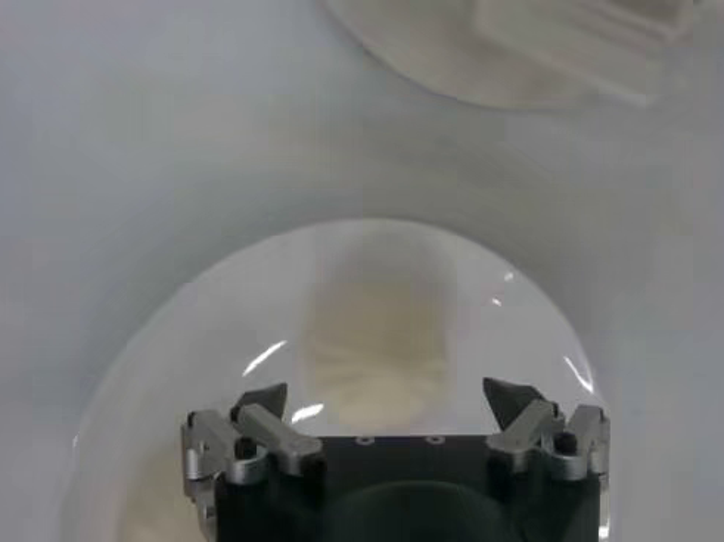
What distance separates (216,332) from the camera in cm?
25.1

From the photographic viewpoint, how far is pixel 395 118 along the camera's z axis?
11.78 inches

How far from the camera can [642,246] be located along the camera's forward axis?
0.34 m

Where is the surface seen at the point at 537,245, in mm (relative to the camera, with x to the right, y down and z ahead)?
(116, -17, 321)

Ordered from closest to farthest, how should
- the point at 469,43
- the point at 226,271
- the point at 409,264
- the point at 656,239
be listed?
1. the point at 226,271
2. the point at 409,264
3. the point at 469,43
4. the point at 656,239

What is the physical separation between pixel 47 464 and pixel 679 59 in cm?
48.1

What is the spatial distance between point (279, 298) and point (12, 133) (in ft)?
0.52

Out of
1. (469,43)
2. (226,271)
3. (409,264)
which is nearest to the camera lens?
(226,271)

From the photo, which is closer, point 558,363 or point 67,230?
point 67,230

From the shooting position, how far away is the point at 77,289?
0.826 feet

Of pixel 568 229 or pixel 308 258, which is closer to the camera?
pixel 308 258

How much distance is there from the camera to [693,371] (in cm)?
35.0

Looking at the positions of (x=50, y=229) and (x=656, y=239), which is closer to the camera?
(x=50, y=229)

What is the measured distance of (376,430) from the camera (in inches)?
11.11

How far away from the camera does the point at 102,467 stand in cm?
23.4

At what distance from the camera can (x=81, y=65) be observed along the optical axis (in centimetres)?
25.6

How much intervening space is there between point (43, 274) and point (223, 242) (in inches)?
3.58

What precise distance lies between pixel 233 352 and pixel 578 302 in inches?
8.95

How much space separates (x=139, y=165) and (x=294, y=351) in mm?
130

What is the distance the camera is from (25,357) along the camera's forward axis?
0.24m

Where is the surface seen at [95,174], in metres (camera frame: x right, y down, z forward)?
(-0.140, -0.051, 0.256)

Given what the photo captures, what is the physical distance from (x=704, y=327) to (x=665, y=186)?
10.9 centimetres

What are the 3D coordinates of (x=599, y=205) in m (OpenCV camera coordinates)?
(0.164, -0.045, 0.334)
